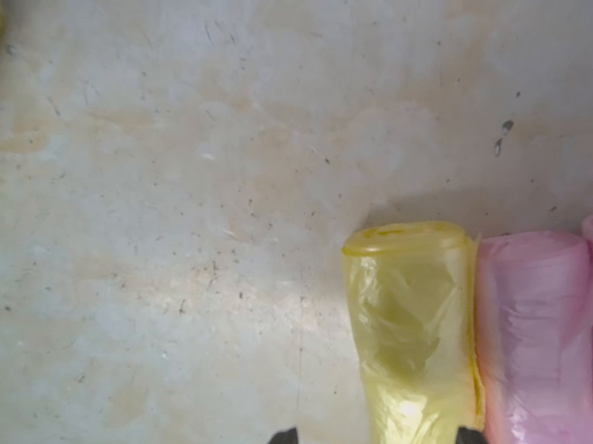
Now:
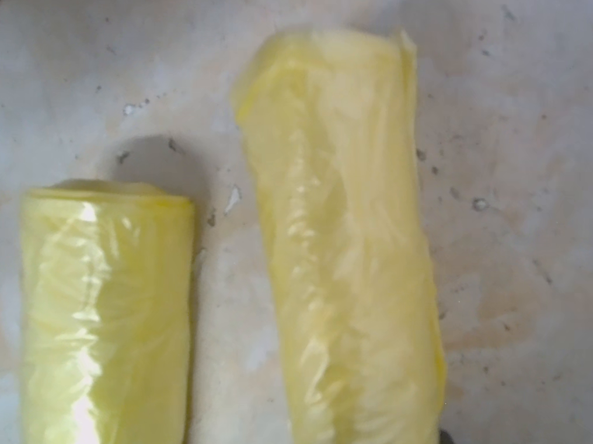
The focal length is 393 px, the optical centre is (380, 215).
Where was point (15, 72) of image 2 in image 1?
out of view
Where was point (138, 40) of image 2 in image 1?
out of view
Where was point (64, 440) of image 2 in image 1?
out of view
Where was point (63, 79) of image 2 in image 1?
out of view
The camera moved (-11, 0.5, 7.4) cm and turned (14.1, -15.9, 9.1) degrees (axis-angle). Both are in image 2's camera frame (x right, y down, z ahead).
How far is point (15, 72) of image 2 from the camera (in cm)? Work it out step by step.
In image 1: out of view, so can't triangulate
Depth ≈ 14.2 cm
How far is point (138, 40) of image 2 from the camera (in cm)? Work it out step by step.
In image 1: out of view, so can't triangulate
Depth ≈ 12.5 cm
